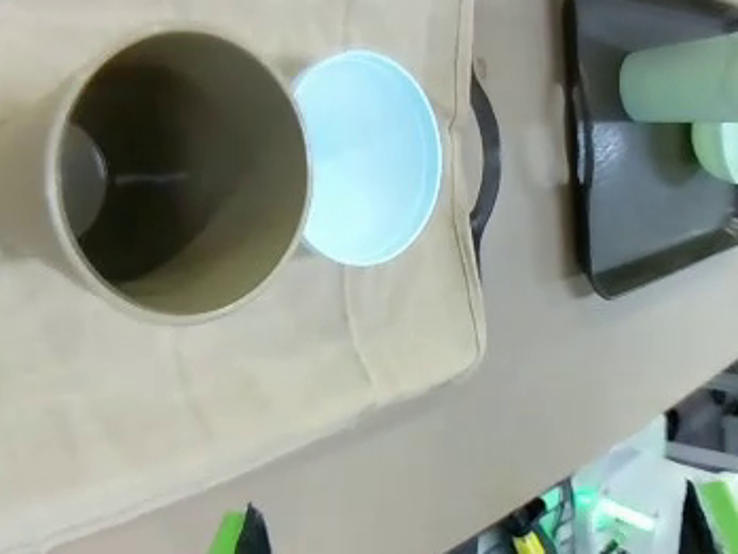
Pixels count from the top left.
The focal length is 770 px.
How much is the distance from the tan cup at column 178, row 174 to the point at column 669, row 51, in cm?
49.3
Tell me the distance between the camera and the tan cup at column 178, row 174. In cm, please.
30.9
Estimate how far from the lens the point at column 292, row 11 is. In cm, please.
42.3
